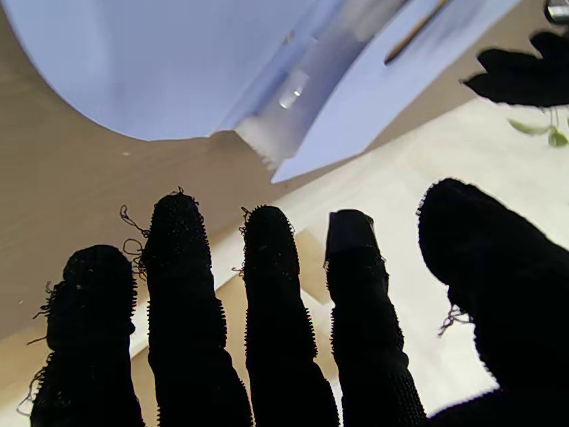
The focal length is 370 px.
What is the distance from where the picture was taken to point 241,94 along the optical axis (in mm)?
280

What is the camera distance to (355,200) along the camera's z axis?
2.100 feet

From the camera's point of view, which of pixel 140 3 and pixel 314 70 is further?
pixel 314 70

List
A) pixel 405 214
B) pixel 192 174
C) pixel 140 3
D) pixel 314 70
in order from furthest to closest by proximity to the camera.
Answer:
pixel 405 214 → pixel 192 174 → pixel 314 70 → pixel 140 3

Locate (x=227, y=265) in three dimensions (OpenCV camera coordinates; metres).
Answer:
(-0.089, 0.082, 0.582)

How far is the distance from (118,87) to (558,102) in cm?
28.6

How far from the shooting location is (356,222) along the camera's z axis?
13.1 centimetres

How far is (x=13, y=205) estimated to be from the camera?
0.828 ft

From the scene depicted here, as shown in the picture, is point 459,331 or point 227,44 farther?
point 459,331

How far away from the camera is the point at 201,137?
0.312 meters

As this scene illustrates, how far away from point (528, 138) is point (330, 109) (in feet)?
2.125

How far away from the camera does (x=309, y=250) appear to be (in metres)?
0.594

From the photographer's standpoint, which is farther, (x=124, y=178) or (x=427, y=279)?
(x=427, y=279)

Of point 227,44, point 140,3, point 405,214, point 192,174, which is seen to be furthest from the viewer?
point 405,214

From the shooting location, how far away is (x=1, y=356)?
1.648 ft

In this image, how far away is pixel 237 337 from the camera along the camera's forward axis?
542 mm

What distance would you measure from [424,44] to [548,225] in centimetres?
50.4

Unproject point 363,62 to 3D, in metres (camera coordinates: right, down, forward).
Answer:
(0.063, -0.120, 0.293)

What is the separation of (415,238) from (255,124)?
16.14 inches

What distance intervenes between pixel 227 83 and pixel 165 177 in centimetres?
11.7

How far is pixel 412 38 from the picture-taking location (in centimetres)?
32.7

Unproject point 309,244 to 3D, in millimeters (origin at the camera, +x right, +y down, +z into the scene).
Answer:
(41, 51, 598)

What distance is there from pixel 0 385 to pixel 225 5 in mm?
573
